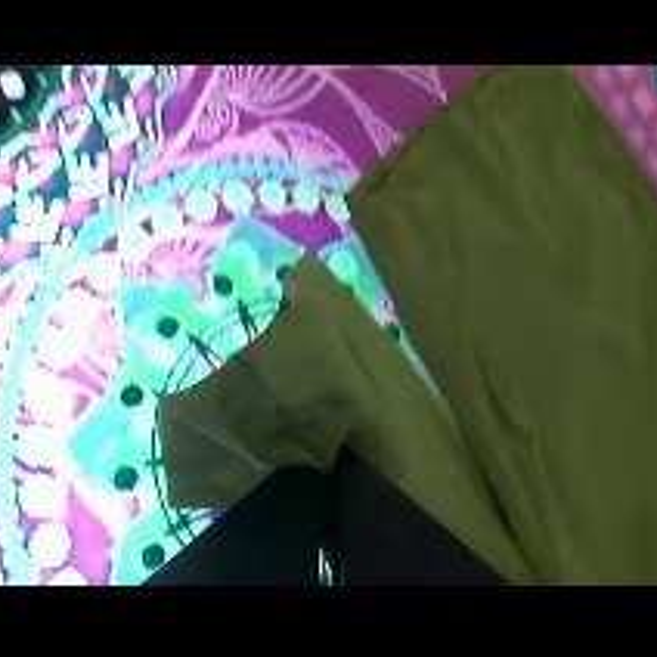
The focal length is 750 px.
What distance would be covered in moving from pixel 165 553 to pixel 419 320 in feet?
0.601

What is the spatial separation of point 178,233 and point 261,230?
0.045 meters

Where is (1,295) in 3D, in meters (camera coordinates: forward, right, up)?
(0.316, -0.141, 0.014)

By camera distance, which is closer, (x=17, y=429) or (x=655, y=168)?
(x=17, y=429)

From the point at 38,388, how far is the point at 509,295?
0.267 m

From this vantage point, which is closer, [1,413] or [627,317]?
[1,413]

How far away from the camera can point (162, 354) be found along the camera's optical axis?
0.342 meters

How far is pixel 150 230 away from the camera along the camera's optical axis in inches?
13.82

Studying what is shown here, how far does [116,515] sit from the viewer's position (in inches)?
12.46

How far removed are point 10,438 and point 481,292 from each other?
26.4cm

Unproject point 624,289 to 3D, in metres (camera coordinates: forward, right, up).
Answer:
(0.487, 0.191, 0.025)

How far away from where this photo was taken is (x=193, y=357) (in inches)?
13.73

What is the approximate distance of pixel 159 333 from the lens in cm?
34.4

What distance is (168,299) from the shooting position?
34.9cm

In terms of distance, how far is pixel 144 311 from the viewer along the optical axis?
1.123ft

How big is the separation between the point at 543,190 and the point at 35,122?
0.303 metres

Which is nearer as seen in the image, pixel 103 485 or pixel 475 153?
pixel 103 485

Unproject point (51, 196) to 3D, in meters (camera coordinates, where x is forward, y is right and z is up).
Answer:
(0.334, -0.126, 0.060)

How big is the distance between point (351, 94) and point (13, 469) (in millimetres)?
269

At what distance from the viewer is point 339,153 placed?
0.414 m

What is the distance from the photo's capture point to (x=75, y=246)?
1.096ft
